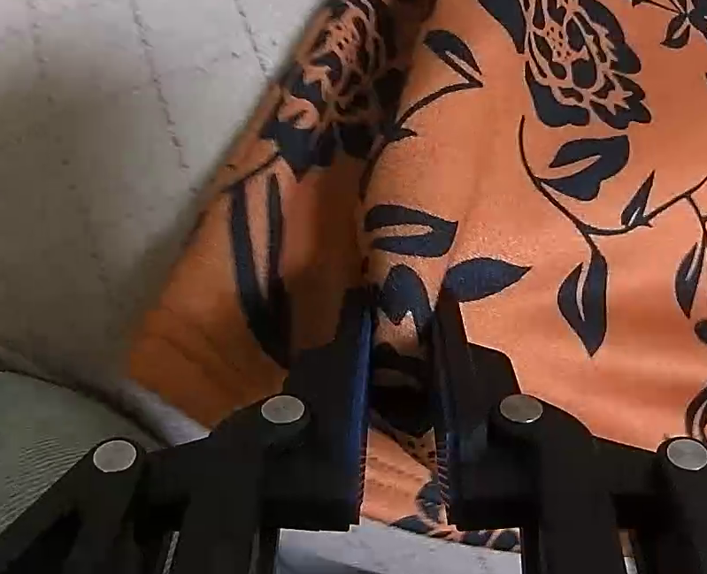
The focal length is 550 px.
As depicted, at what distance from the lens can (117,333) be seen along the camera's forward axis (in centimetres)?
15.6

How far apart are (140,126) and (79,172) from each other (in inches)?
1.01

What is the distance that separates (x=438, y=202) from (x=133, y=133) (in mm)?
107

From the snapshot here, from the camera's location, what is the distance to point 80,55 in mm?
162

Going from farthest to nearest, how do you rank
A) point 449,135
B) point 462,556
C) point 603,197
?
1. point 462,556
2. point 603,197
3. point 449,135

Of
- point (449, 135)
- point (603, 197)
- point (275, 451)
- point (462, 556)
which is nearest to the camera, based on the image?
point (275, 451)

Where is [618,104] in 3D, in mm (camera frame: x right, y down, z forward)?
(85, -56, 152)

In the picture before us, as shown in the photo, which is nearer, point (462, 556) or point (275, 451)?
point (275, 451)

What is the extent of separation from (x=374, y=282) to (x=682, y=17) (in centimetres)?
17.2

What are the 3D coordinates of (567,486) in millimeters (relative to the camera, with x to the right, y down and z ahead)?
(27, 28, 65)

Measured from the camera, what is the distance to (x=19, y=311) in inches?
5.86

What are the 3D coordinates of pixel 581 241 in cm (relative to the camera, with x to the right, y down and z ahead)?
(6.4, -1.1, 14.3)

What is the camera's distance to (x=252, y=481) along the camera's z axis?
0.070 metres

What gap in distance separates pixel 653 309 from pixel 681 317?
0.016 meters

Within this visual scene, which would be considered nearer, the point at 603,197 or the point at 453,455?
the point at 453,455

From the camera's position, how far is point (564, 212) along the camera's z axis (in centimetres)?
14.2

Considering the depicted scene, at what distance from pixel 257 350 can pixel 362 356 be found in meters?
0.053

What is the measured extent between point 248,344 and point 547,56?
12.0cm

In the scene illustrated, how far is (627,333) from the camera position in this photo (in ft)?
0.488

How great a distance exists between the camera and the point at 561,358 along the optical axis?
143 millimetres

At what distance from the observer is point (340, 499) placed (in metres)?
0.071

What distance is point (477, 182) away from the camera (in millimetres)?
130

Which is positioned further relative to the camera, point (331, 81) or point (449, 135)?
point (331, 81)
